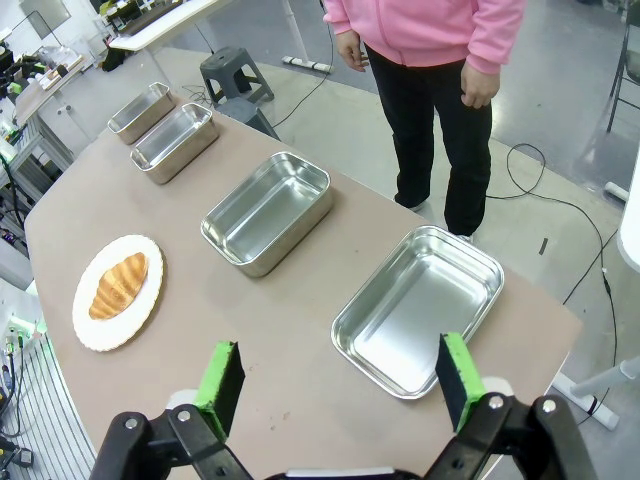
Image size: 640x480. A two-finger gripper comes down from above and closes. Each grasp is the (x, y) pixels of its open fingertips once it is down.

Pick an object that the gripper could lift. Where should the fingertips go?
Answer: [[302, 190], [322, 164]]

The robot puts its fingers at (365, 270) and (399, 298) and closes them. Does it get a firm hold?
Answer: Yes

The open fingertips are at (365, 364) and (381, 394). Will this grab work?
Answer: No

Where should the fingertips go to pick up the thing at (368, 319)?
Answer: [[375, 259], [417, 276]]

